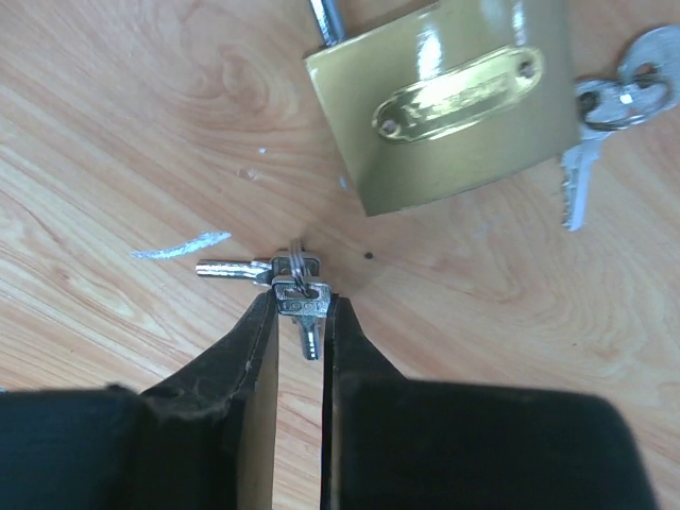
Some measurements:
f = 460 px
Range to the spot at (392, 432), in mm? Answer in JSON.
Answer:
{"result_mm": 32}
Can you tell if the spot at (228, 439) is closer to the camera than the spot at (540, 459)? Answer in JSON.
Answer:
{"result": false}
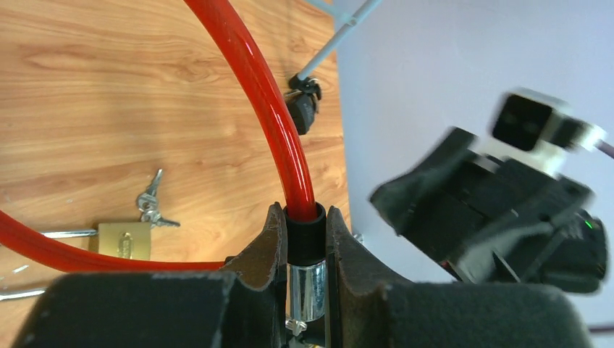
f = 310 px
Range to the spot at (589, 306), in mm? Answer in JSON.
Answer:
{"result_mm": 597}
Can you tell if the spot at (405, 54) is closer to the camera than the spot at (460, 184)? Answer in JSON.
Answer:
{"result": false}
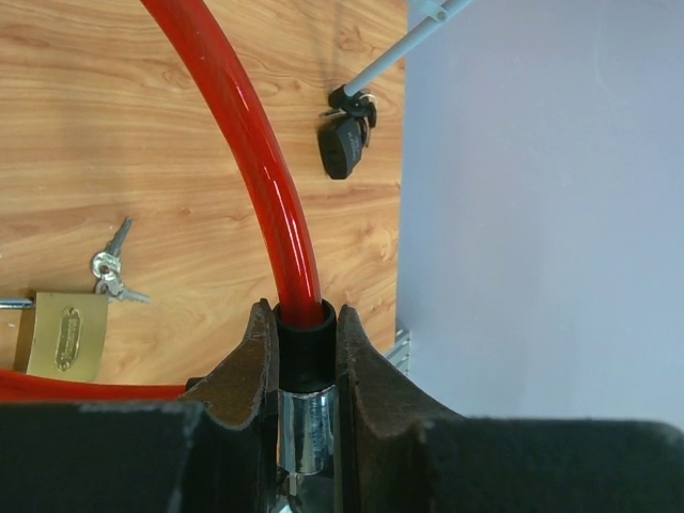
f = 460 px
Range to the spot at (390, 354), in mm? Answer in JSON.
Answer:
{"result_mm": 748}
Can you tell if the spot at (290, 373) is closer to the camera than the spot at (70, 250)? Answer in JSON.
Answer:
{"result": true}
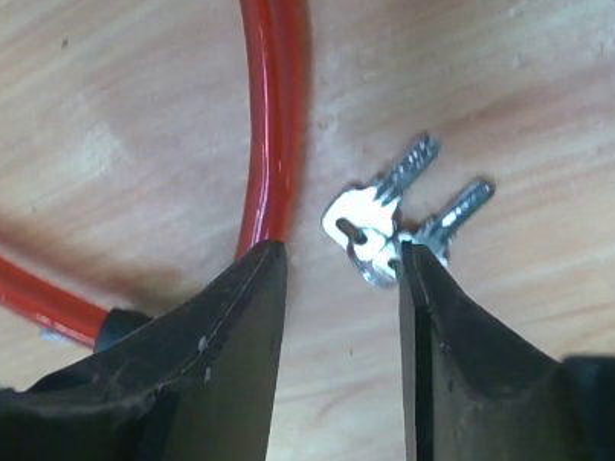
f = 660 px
Range to the spot at (362, 455), in mm? Answer in JSON.
Answer:
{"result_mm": 238}
Can you tell if the spot at (261, 61) is closer to the camera than the spot at (145, 180)? Answer in JSON.
Answer:
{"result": true}
